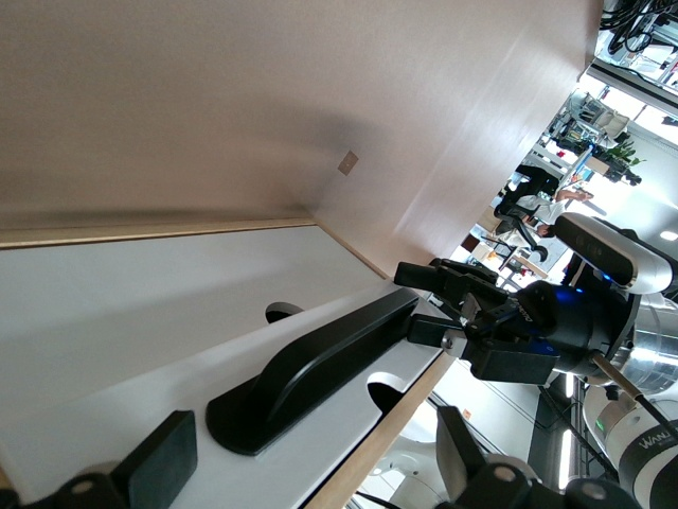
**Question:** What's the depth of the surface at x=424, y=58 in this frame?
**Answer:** 16.8 inches

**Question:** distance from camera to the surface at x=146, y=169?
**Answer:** 9.8 inches

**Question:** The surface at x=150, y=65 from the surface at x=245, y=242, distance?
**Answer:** 6.3 inches

